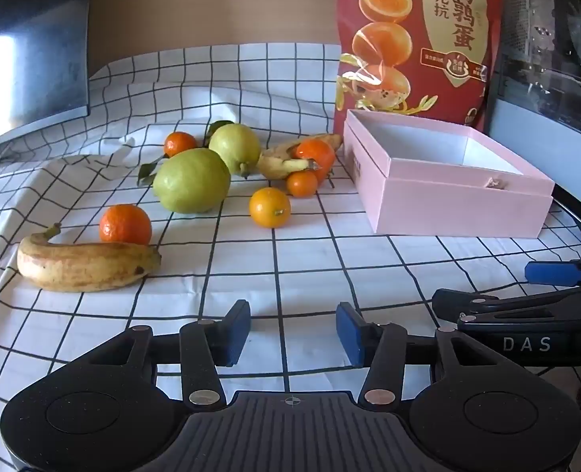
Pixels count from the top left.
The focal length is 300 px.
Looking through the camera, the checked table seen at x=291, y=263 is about 0.209 m away.
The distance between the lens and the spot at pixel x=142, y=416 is 0.050 m.
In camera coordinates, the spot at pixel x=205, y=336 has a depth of 0.085 m.
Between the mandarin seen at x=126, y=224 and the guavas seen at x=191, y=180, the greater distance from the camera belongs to the guavas.
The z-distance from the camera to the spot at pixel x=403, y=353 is 0.075 m.
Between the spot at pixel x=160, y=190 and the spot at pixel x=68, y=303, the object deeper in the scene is the spot at pixel x=160, y=190.
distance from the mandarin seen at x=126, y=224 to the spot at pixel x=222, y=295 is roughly 0.087 m
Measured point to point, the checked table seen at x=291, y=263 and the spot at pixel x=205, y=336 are 0.127 m apart.
